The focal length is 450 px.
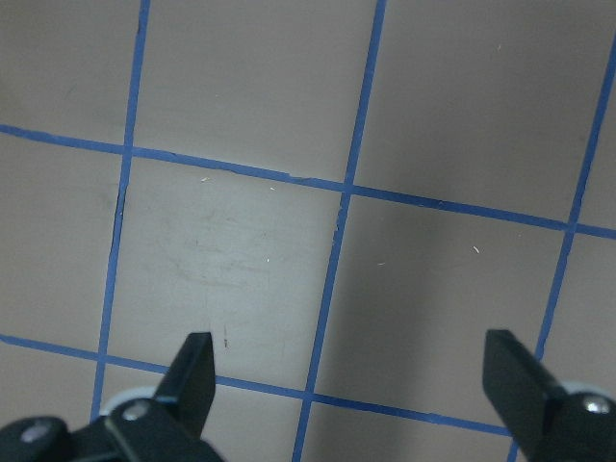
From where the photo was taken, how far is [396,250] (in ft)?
1.59

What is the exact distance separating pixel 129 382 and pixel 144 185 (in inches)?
8.93

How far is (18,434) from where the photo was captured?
0.09 m

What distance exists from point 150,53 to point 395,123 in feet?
0.87

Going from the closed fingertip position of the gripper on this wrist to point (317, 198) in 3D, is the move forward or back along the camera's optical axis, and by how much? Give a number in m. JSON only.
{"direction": "forward", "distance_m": 0.323}

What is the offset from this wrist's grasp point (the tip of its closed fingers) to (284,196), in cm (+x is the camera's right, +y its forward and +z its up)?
(-4.5, 32.4, 7.4)

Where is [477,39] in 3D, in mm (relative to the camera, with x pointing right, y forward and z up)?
(165, 457, 193)

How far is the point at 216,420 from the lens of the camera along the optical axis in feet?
1.70

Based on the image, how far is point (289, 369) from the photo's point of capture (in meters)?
0.51

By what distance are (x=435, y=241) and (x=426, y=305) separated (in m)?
0.07

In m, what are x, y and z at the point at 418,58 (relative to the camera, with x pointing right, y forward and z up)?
(0.105, 0.462, 0.176)

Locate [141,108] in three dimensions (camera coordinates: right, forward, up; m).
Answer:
(-0.185, 0.478, 0.129)

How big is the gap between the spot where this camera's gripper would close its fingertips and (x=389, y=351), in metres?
0.36

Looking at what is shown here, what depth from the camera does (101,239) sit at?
496 mm

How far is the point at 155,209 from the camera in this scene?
0.49 meters

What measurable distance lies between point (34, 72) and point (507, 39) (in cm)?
49.6

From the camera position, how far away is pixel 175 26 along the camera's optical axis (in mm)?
466

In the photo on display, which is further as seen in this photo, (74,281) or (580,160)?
(74,281)

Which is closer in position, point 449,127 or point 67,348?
point 449,127

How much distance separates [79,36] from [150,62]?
0.08 meters

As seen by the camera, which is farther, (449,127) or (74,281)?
(74,281)

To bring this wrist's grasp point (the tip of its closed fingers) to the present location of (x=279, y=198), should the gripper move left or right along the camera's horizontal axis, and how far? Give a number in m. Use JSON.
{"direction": "left", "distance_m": 0.050}

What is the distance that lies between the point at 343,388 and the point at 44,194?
1.290 ft

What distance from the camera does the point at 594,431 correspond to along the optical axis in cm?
9.0

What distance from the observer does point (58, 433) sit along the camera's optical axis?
0.09m
